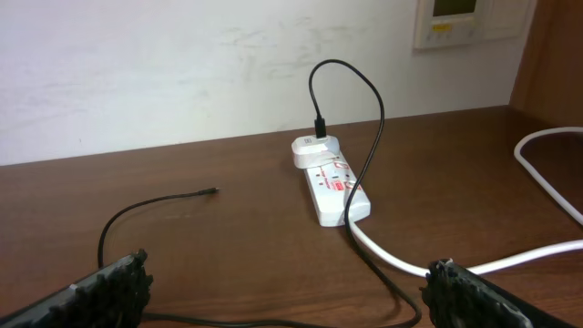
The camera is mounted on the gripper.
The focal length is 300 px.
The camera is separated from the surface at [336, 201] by 36.5 cm.
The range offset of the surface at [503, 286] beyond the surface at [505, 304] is 20.7 cm.
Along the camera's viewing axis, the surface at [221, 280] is 30.6 cm out.
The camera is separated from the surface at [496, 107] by 65.1 cm.
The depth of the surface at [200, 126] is 60.7 cm.
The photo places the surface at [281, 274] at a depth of 30.6 cm.
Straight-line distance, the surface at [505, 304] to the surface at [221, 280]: 28.3 cm.
